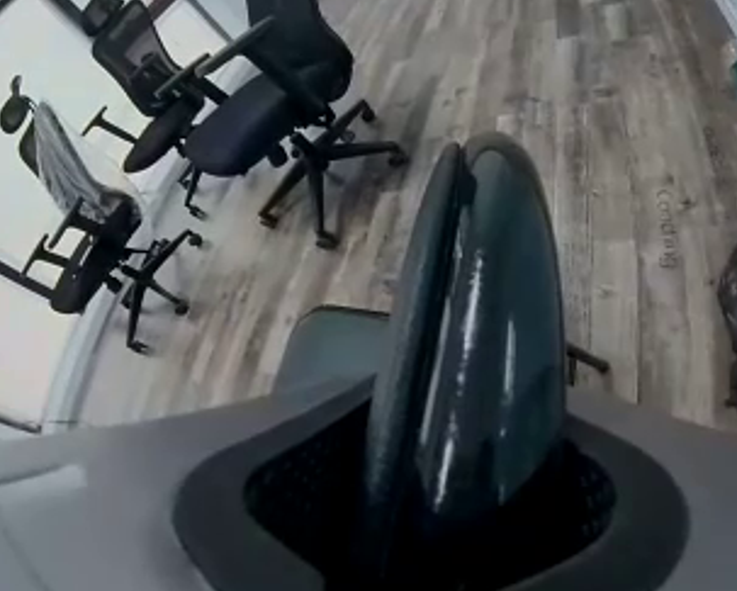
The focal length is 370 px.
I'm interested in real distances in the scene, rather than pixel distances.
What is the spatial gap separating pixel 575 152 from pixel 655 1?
2.661ft

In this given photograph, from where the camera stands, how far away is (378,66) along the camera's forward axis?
142.2cm

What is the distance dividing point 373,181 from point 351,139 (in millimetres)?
244

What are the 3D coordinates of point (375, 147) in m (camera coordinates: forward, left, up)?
(1.156, -0.015, 0.491)

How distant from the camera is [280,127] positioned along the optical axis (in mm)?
969

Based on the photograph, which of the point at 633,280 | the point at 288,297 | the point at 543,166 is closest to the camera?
the point at 633,280

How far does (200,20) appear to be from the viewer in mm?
2400

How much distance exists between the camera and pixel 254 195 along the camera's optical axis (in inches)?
60.09

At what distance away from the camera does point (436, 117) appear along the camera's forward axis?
3.804 feet

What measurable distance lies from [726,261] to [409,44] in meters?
1.470

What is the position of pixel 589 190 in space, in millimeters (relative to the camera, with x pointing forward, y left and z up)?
(824, -580, 253)

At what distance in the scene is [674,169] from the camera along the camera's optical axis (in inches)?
27.81

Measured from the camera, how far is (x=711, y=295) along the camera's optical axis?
61.6cm

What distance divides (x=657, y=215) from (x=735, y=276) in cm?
25.1

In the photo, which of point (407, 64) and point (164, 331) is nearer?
point (407, 64)

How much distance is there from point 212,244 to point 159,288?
29.2 centimetres

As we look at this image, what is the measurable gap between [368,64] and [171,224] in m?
1.284

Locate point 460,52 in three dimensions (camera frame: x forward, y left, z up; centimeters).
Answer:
(120.1, -34.9, 95.3)

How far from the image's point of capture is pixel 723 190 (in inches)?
24.66

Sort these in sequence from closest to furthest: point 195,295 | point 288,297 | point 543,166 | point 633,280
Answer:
point 633,280 → point 543,166 → point 288,297 → point 195,295

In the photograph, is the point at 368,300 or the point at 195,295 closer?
the point at 368,300

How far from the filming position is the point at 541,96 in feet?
3.171

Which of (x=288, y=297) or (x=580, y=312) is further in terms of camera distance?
(x=288, y=297)
